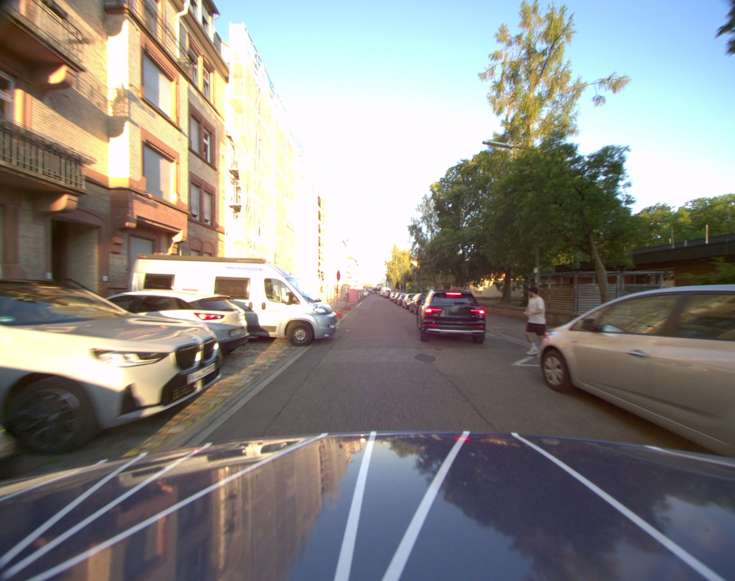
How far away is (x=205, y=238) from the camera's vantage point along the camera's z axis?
1480cm

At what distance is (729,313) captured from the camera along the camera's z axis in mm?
2206

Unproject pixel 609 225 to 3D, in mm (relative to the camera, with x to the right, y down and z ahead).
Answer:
(9705, -2622, 10817)

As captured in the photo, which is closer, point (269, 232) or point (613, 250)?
point (613, 250)

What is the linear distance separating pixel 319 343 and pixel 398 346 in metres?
2.32

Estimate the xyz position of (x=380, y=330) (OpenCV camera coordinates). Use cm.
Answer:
(55, 170, 1163)

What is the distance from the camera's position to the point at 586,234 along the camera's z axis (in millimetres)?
11148

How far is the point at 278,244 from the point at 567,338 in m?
24.1

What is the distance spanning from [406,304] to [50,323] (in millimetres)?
21564

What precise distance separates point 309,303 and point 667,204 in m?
108

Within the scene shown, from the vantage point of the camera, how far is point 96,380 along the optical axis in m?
2.65

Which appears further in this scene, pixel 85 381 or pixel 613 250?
pixel 613 250

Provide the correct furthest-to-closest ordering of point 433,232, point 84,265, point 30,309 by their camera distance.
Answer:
point 433,232 > point 84,265 > point 30,309

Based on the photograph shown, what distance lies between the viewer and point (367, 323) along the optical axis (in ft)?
47.3

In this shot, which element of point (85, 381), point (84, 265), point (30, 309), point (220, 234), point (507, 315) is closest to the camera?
point (85, 381)

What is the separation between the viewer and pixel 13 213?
7072 millimetres

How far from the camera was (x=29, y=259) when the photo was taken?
7.35 m

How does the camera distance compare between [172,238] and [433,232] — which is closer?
[172,238]

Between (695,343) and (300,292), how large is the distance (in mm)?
7884

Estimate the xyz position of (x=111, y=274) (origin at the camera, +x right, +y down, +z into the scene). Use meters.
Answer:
(-8.70, -0.55, 9.59)

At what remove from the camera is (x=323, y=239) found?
1827 inches

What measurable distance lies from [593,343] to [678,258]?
62.0 ft

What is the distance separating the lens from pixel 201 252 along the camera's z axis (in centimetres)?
1446
